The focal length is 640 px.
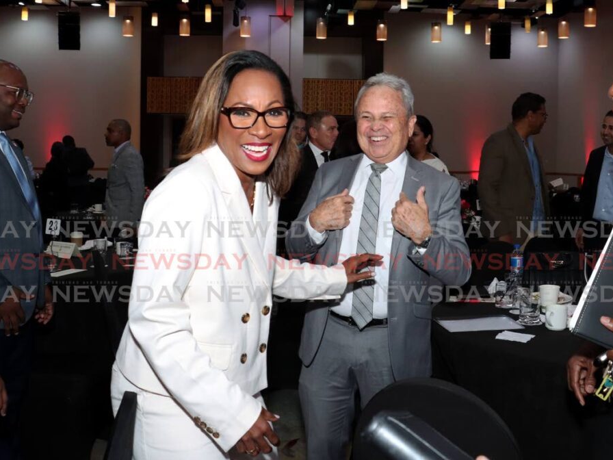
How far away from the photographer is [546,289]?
307 cm

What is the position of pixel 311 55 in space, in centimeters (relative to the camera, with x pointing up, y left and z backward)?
(427, -13, -1559)

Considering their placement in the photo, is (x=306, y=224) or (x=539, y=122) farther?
(x=539, y=122)

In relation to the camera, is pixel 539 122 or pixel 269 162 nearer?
pixel 269 162

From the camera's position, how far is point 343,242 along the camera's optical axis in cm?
258

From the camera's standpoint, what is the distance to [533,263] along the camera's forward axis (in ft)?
13.5

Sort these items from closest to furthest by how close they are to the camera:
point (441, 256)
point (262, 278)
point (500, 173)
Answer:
point (262, 278) < point (441, 256) < point (500, 173)

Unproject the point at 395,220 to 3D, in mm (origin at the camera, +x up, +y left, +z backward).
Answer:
(34, -328, -2354)

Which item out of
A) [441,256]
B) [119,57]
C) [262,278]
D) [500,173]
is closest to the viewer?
[262,278]

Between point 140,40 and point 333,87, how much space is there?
4637mm

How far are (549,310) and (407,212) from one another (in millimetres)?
996

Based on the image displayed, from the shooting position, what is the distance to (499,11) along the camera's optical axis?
13587 millimetres

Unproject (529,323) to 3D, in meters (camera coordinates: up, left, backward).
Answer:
(-0.43, -1.03, -2.95)

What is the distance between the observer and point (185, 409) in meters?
1.45

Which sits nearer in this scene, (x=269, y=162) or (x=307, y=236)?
(x=269, y=162)

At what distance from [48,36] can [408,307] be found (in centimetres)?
1502

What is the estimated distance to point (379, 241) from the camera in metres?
2.53

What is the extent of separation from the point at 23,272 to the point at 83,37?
44.8ft

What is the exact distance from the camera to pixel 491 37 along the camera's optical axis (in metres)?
12.4

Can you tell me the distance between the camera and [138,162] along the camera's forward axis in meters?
6.49

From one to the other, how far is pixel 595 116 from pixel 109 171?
10137 millimetres

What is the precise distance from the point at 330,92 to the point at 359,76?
1364mm

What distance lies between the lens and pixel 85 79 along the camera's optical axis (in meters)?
15.2
